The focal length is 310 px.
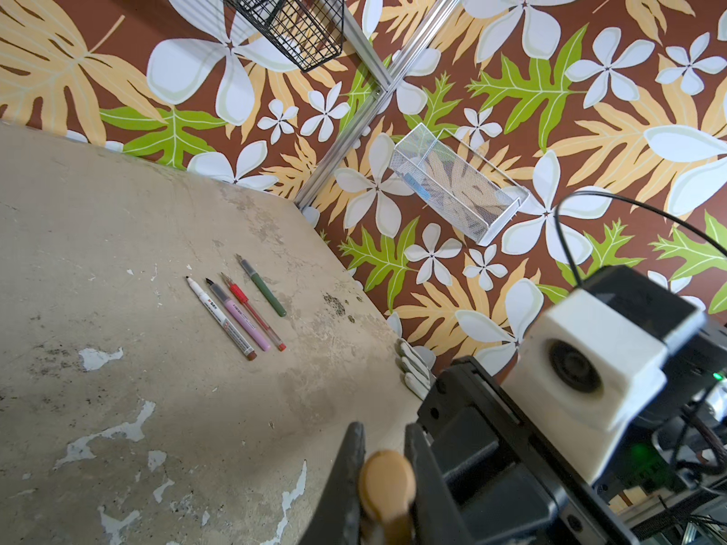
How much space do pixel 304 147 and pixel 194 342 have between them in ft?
1.91

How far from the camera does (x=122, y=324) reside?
312 millimetres

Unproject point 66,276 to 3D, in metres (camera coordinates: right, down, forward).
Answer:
(-0.280, 0.003, 0.308)

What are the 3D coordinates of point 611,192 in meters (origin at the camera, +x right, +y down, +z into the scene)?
(0.502, -0.151, 0.583)

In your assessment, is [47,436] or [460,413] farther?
[47,436]

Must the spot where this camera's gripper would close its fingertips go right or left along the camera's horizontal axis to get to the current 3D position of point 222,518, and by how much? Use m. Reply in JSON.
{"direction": "left", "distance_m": 0.120}

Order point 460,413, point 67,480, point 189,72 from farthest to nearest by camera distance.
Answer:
point 189,72
point 67,480
point 460,413

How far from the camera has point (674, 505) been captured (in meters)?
0.51

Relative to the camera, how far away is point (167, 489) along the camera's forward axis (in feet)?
0.81

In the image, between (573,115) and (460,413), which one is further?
(573,115)

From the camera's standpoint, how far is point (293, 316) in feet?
1.65

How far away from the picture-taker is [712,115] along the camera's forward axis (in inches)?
20.05

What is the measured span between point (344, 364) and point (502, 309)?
39.8cm

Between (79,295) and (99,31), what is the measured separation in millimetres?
333

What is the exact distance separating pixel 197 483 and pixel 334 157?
0.76m

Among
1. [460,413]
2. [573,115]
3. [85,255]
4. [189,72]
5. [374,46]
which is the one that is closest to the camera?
[460,413]

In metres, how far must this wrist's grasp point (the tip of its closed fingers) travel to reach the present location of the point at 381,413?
0.42

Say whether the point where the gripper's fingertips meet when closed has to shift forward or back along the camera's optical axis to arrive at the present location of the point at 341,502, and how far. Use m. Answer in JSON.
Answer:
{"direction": "back", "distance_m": 0.031}

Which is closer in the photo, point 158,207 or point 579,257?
point 158,207

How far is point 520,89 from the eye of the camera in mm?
658

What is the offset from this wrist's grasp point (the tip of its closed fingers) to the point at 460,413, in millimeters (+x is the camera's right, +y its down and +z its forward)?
(41, 14, 49)

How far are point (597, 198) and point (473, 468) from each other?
66.8cm

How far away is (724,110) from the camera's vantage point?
0.50 meters

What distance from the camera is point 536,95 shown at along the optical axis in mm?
643

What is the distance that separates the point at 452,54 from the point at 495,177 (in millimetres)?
308

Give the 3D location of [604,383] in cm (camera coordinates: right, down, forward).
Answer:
(7.3, 3.2, 8.8)

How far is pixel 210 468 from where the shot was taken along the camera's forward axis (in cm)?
27.7
